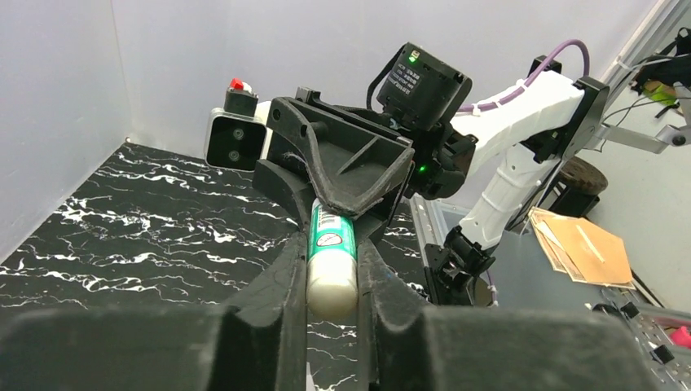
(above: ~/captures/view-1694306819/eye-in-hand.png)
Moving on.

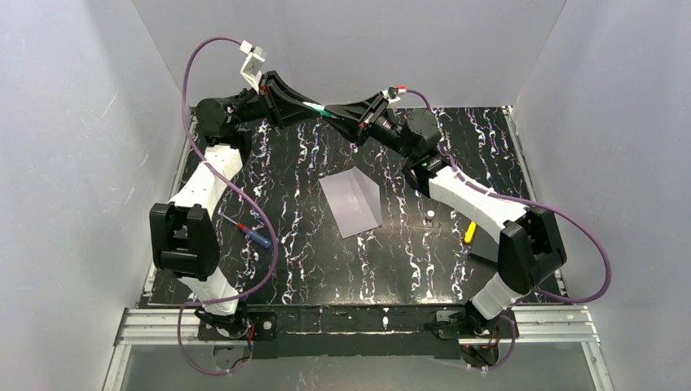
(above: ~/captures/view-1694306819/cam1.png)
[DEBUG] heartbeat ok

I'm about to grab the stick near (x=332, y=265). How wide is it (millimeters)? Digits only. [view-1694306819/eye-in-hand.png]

16

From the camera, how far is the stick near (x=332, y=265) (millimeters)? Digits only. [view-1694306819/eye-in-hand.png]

118

